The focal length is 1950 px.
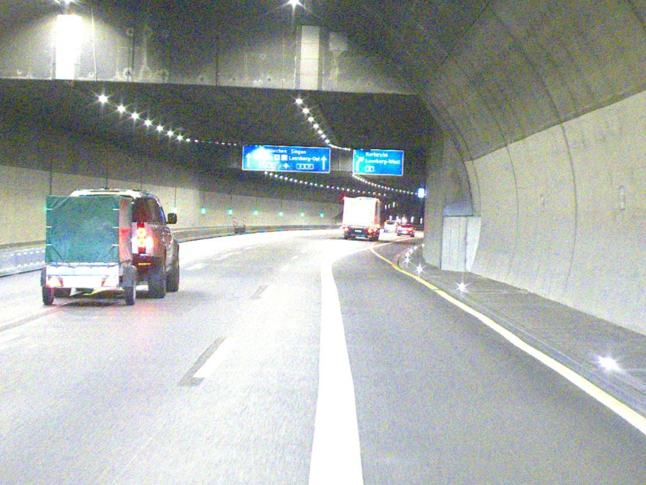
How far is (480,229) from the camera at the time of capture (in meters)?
52.7

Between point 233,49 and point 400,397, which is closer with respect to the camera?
point 400,397

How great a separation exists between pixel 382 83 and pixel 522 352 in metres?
33.3

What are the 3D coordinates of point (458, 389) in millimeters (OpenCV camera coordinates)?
(1237, 1326, 17751)

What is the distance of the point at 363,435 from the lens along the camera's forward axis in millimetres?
13897

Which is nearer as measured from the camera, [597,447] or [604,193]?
[597,447]

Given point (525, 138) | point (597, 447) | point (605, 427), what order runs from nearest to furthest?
point (597, 447) → point (605, 427) → point (525, 138)

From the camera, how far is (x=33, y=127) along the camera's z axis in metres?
75.1

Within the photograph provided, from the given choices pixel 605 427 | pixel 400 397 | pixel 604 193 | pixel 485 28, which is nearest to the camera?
pixel 605 427

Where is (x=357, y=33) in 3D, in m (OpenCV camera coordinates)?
(1.00, -5.96, 55.88)

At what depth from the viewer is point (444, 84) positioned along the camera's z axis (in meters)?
50.8

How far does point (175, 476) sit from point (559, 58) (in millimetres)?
19646

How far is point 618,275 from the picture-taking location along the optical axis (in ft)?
94.4

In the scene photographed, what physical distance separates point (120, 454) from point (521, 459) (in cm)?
262

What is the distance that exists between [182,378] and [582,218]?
1634 centimetres

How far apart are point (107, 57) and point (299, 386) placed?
3907 cm

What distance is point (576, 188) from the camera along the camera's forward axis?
1352 inches

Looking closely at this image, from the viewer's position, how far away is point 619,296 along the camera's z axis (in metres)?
28.1

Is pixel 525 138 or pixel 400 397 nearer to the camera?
pixel 400 397

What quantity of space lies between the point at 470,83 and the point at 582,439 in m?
31.7

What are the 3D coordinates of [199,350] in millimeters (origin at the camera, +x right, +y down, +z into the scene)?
(-1409, 1224, 22199)

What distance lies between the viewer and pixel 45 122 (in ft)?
254

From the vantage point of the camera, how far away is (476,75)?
4242 centimetres
